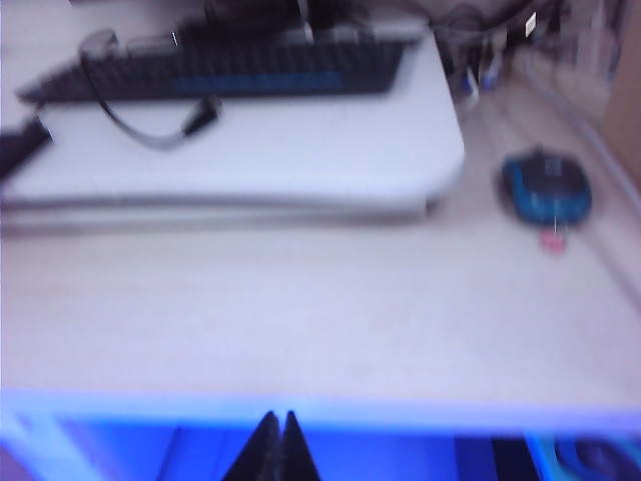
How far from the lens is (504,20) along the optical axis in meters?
0.628

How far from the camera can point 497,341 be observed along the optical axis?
27.4cm

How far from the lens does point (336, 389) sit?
0.262 meters

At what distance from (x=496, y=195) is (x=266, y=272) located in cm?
20.5

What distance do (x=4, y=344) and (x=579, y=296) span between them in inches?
15.39

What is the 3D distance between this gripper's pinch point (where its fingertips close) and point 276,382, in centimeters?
18.2

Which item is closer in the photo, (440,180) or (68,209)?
(440,180)

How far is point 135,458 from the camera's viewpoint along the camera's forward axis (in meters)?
0.869

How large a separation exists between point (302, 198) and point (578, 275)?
0.199 meters

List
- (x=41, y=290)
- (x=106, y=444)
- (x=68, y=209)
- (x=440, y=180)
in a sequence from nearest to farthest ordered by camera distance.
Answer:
(x=440, y=180), (x=41, y=290), (x=68, y=209), (x=106, y=444)

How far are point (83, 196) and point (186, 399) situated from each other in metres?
0.206

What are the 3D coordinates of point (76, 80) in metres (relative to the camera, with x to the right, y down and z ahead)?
(-0.288, -0.182, 0.527)

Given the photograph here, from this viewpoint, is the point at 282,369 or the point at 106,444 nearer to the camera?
the point at 282,369

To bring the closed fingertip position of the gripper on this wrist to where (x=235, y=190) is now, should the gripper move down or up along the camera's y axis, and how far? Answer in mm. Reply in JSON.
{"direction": "up", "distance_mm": 74}

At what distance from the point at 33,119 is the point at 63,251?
0.561ft

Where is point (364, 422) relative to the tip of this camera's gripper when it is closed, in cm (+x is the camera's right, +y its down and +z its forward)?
(3.0, 6.6, 16.1)

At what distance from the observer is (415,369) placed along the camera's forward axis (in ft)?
0.874

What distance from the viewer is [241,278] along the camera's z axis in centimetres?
34.5

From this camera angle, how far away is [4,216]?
0.414 meters

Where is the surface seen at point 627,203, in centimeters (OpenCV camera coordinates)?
(23.6, -2.8, 35.9)

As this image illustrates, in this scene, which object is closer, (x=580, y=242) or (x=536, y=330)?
(x=536, y=330)

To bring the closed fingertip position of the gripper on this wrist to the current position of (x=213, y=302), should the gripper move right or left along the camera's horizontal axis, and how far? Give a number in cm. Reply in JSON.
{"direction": "left", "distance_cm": 7.2}

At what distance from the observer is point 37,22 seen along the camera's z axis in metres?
0.743

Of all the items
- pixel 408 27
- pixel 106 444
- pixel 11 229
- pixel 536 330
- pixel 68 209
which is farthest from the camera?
pixel 106 444

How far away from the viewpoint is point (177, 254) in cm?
37.7

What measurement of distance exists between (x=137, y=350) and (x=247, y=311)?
0.075 metres

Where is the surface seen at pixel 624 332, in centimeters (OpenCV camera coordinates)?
(17.5, 5.5, 26.9)
